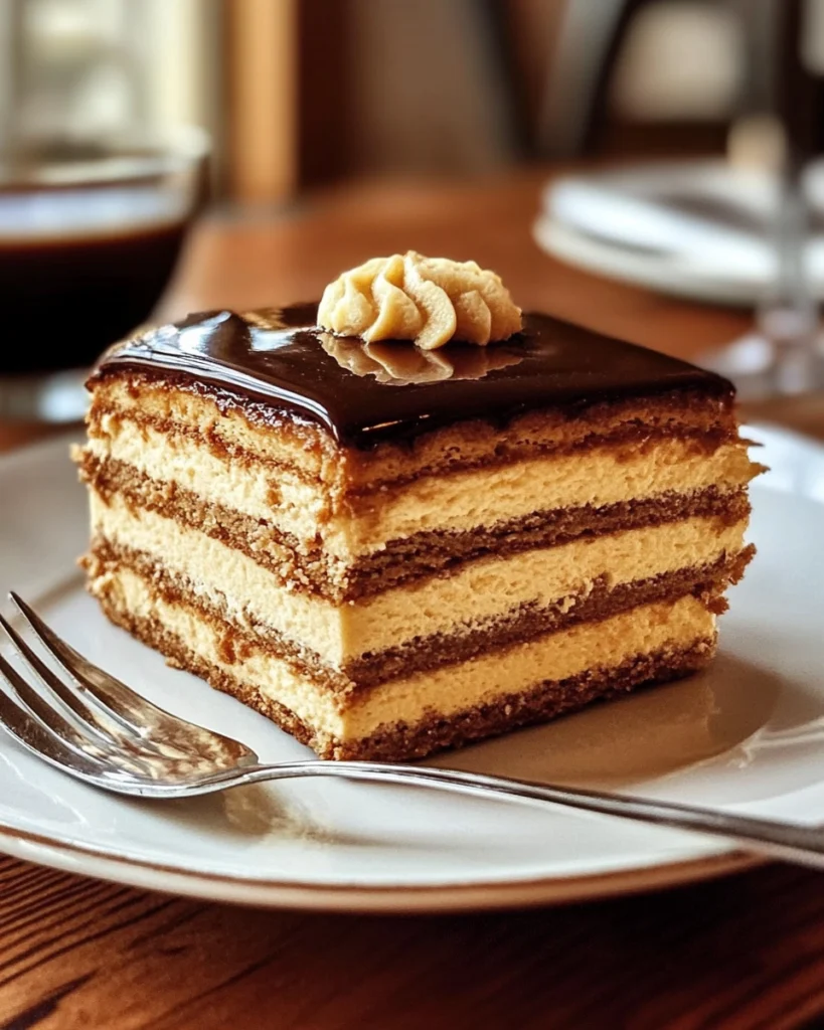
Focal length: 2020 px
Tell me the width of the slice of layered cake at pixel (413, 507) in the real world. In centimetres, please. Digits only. 7.2
